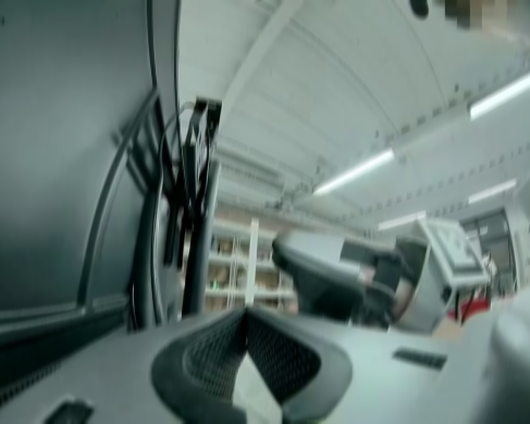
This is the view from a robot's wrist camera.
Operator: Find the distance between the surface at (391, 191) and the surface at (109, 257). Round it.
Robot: roughly 406 cm
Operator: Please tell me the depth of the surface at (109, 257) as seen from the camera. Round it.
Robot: roughly 14 cm
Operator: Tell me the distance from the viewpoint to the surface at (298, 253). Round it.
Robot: roughly 14 cm
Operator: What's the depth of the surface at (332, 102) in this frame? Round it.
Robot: roughly 160 cm
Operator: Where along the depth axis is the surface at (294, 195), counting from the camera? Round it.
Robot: roughly 337 cm
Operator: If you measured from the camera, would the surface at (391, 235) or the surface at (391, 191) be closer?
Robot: the surface at (391, 191)
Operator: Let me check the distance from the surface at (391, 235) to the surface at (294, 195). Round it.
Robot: roughly 396 cm
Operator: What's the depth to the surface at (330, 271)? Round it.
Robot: roughly 12 cm
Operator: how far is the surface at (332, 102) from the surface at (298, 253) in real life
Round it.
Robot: roughly 203 cm
